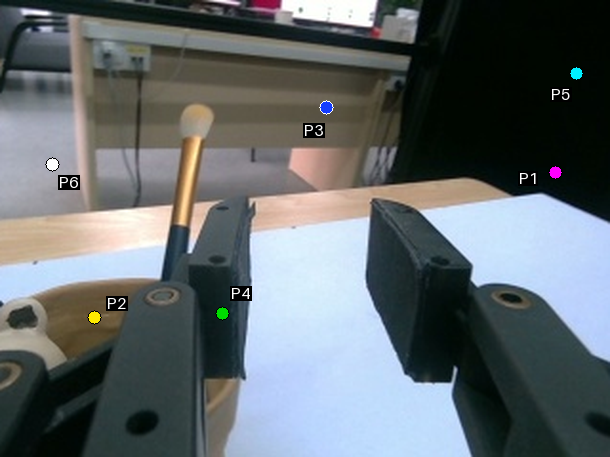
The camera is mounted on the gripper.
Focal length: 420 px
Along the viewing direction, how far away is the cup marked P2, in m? 0.137 meters
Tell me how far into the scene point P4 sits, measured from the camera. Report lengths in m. 0.080 meters
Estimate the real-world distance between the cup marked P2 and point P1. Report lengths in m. 1.258 meters
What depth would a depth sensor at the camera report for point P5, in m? 1.089 meters
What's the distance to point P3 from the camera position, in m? 1.740 meters
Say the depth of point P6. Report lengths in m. 1.985 meters
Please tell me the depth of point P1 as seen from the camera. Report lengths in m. 1.147 meters
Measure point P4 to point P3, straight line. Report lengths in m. 1.743 meters
